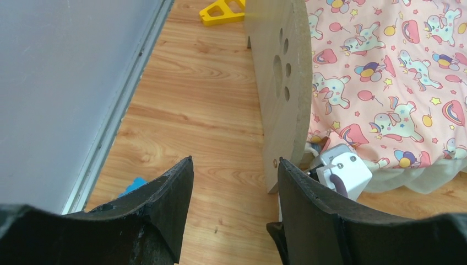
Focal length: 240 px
How far must the fingertips go to be at the pink unicorn quilt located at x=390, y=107 (inches)? No need to be exact. Tell me briefly.
The fingertips are 9 inches from the pink unicorn quilt.
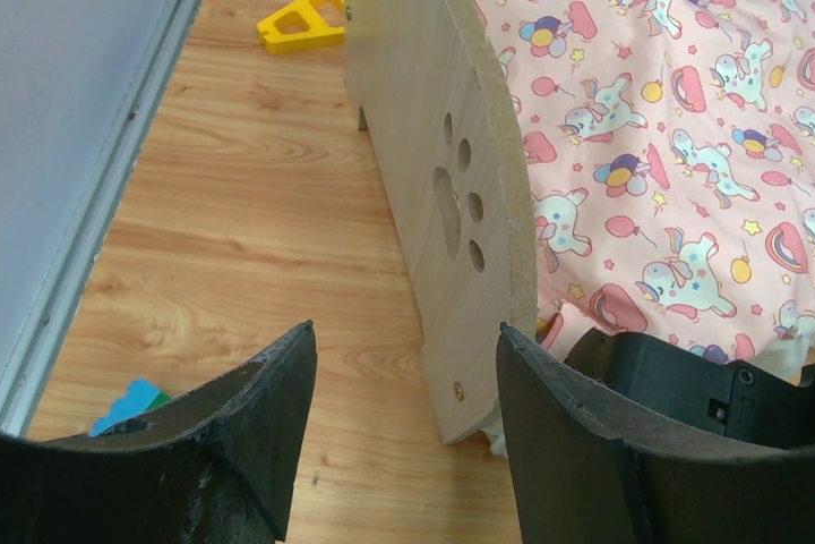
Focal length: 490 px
How far must the fingertips go to be at the pink unicorn-print quilt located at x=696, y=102 (inches)? No need to be exact. Tell me briefly.
The fingertips are 12 inches from the pink unicorn-print quilt.
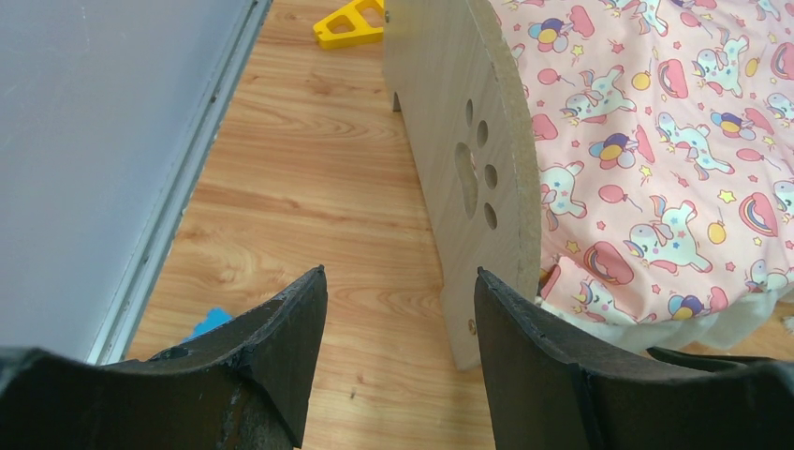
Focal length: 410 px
How far must the fingertips go to be at the pink unicorn quilt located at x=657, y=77 (inches)? No need to be exact. Tell me briefly.
The fingertips are 12 inches from the pink unicorn quilt.
